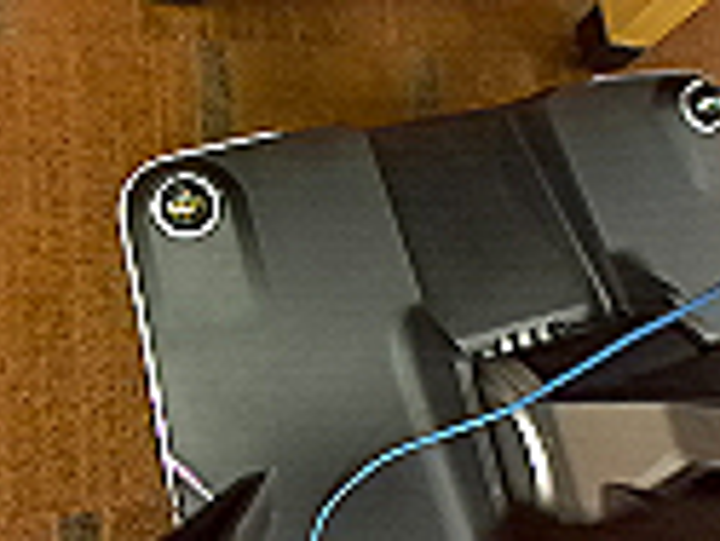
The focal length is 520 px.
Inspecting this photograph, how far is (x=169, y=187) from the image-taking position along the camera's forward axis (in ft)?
1.392

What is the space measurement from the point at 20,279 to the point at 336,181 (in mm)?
459

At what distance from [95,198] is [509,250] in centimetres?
53.1

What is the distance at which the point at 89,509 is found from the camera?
62.8 cm

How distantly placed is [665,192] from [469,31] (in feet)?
1.542

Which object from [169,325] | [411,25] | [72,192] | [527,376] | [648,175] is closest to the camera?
[527,376]

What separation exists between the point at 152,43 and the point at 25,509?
0.628 metres

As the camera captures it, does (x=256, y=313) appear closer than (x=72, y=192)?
Yes

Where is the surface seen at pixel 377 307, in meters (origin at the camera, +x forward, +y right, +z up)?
(0.433, 0.014, -0.031)

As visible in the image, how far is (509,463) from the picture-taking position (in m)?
0.361

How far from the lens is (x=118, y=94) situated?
0.710 meters

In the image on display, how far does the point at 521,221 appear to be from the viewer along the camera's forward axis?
20.36 inches

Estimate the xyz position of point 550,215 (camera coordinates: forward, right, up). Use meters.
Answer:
(0.525, 0.189, 0.055)

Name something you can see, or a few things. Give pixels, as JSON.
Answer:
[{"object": "blue cable", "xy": [561, 382]}]

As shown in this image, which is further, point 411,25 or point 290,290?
point 411,25

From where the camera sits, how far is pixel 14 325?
2.108 feet

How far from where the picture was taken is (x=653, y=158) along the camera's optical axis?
53.1 centimetres

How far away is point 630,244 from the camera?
0.500m
